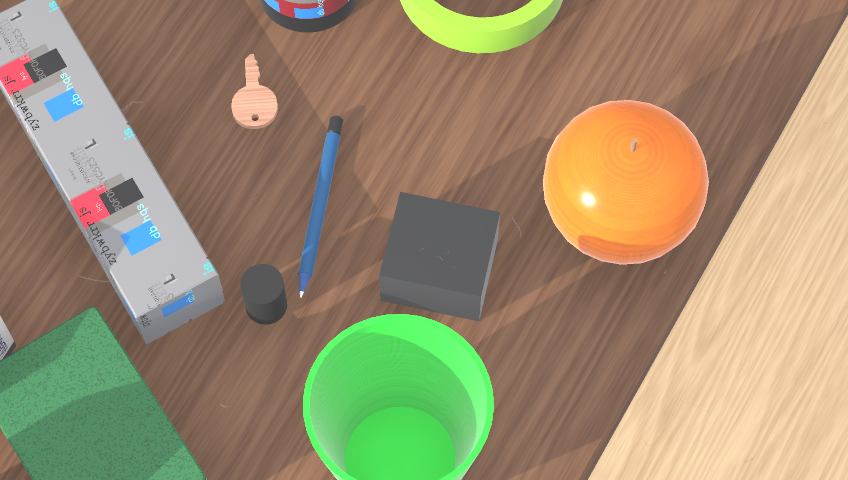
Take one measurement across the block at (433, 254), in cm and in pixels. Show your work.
Physical span ≈ 5.3 cm
Endpoints: (387, 245), (491, 267)
Apparent span = sqrt((491 - 387)^2 + (267 - 245)^2) = 106 px
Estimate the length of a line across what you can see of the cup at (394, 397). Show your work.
Physical span ≈ 8.6 cm
Endpoints: (303, 397), (492, 397)
Apparent span = 492 - 303 = 189 px
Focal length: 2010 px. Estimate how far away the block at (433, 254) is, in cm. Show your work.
Depth = focal length * physical span / apparent span = 2010 * 5.3 / 106 = 100.5 cm
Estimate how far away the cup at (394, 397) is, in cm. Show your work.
Depth = focal length * physical span / apparent span = 2010 * 8.6 / 189 = 91.5 cm
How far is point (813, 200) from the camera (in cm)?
204.5
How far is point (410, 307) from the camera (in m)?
1.03
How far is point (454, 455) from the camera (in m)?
0.99
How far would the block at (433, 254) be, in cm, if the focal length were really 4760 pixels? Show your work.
Depth = focal length * physical span / apparent span = 4760 * 5.3 / 106 = 238.0 cm
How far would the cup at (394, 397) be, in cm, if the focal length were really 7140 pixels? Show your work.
Depth = focal length * physical span / apparent span = 7140 * 8.6 / 189 = 324.9 cm
